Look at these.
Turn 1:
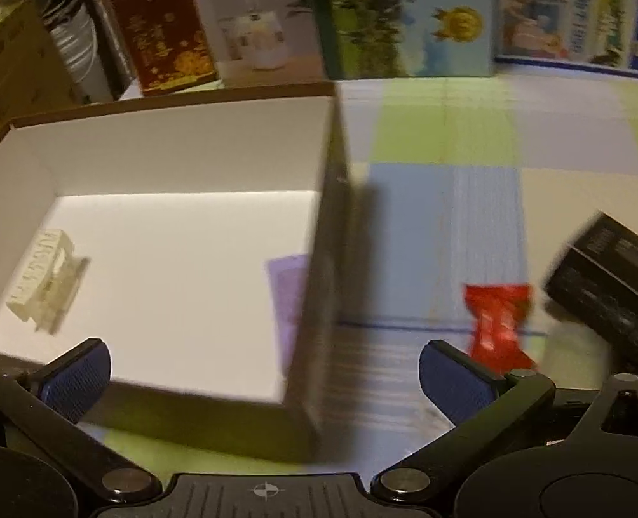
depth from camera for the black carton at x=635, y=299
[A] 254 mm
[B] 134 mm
[A]
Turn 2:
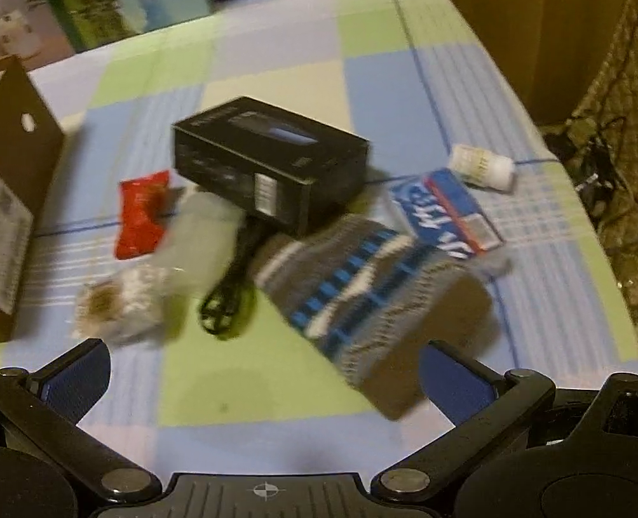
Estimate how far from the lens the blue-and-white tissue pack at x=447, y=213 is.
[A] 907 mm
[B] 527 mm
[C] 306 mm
[C]
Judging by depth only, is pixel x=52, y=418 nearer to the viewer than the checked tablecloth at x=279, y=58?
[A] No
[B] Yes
[B]
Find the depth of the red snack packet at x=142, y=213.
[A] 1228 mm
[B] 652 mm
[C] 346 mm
[C]
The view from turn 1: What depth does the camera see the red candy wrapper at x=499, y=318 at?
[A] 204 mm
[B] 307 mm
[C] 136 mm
[B]
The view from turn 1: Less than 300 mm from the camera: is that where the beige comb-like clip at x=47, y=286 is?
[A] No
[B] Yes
[A]
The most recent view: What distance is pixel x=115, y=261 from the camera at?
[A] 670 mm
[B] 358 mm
[B]
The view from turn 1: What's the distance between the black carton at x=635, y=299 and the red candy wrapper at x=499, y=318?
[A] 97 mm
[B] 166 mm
[A]
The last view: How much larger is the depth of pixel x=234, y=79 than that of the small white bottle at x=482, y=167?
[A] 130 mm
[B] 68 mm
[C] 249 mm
[A]
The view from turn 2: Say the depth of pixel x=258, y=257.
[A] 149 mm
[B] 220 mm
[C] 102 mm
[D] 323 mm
[D]
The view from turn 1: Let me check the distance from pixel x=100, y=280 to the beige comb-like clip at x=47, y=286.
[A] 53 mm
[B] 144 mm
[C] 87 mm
[A]
